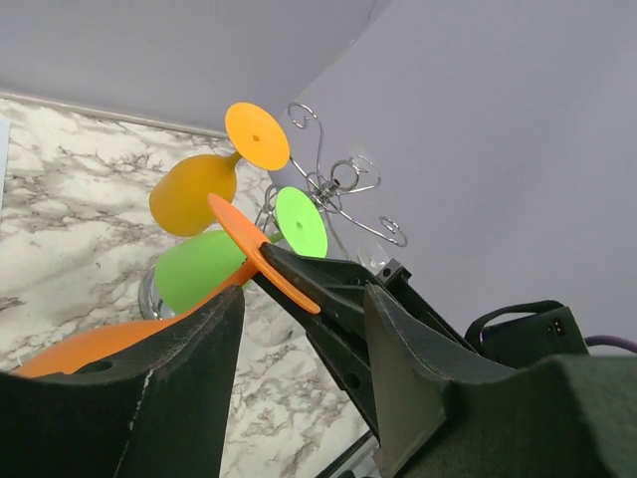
In camera coordinates, pixel (129, 189) has a depth of 25.9 in.
In camera coordinates, pixel (46, 293) has a depth of 19.3 in.
In camera coordinates, pixel (87, 44) has a depth of 22.9 in.
In camera coordinates, pixel (385, 398) has a depth of 4.0 in.
In camera coordinates, pixel (389, 66) has a depth of 31.3 in.
In camera coordinates, pixel (458, 21) has a depth of 27.8 in.
